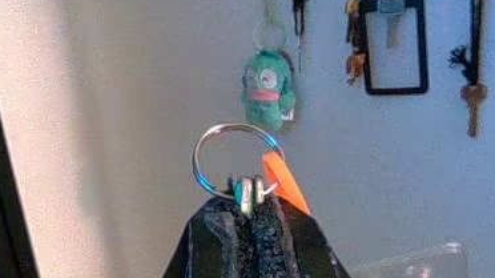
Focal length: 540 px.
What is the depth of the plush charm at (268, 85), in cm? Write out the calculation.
Physical size ≈ 9.9 cm
Endpoints: (268, 52), (268, 128)
Size in the image = 128 − 52 = 76 px
Distance from the camera = focal length × physical size / size in the image = 540 × 9.9 / 76 = 70.3 cm
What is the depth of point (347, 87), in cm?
61.8
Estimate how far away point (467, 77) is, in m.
0.513
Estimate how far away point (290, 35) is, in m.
0.681
